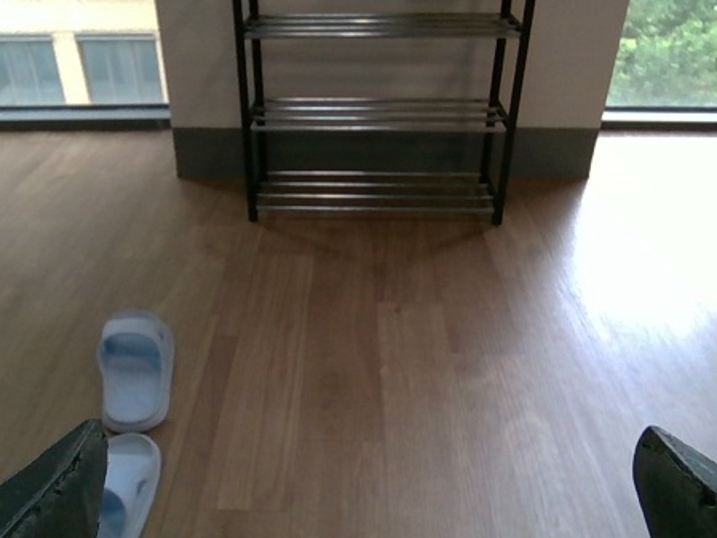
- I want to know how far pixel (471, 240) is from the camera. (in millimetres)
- 1241 mm
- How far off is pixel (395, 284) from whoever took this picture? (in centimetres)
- 109.1 cm
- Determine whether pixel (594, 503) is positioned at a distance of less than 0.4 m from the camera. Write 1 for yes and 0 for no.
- 0
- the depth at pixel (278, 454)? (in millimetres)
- 757 mm
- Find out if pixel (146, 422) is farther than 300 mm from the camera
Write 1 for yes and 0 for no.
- 1
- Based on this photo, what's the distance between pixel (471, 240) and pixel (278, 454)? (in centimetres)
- 64.1 cm
